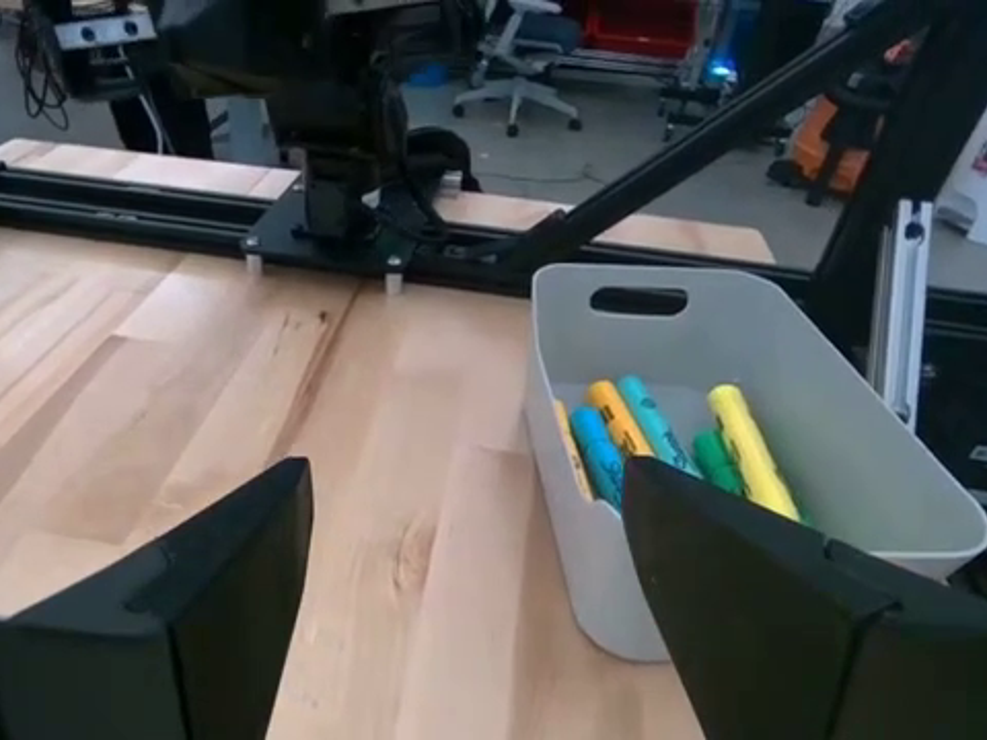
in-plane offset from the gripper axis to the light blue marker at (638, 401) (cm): right: 11.5, then down: 8.5
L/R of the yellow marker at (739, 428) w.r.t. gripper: right
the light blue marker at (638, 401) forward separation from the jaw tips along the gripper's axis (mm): 250
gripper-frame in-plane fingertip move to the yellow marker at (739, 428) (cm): right: 15.6, then down: 8.5
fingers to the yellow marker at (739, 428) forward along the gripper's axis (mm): 214
